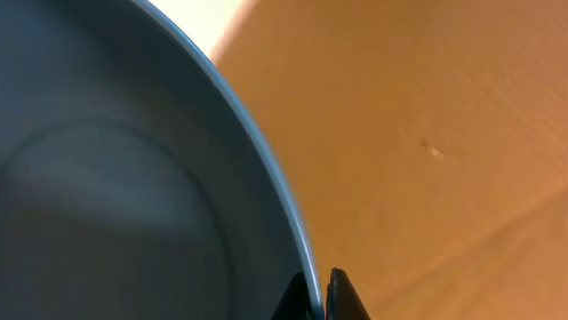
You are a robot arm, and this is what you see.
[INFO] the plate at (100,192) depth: 5.4 inches
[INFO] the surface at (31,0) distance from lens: 4.8 inches
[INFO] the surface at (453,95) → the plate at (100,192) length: 13.8 inches
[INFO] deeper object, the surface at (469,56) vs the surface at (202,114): the surface at (469,56)
